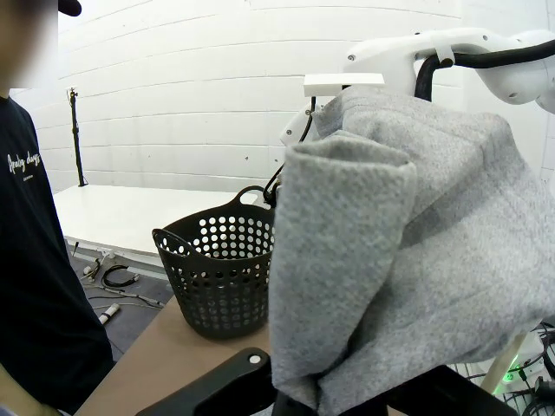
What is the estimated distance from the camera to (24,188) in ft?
1.275

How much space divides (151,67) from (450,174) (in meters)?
2.057

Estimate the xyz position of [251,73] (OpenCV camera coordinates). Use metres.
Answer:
(-0.146, -0.775, 1.631)

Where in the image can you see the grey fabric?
[408,242]

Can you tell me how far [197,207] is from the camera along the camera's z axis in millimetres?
1224

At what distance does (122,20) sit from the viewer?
1635 mm

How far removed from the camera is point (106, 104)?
1852 mm

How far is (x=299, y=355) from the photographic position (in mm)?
76

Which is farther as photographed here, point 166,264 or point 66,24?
point 66,24

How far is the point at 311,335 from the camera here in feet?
0.239

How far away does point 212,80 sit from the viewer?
1.682 metres

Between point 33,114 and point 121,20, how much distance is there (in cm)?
119.8

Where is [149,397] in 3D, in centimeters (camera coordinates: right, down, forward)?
(-21.2, 30.8, 42.7)

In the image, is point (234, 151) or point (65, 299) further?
point (234, 151)

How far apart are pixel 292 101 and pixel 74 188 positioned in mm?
1311

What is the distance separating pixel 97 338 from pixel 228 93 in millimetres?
1496

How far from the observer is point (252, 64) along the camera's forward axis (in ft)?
5.297

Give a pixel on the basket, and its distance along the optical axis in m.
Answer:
[218,269], 0.487 m
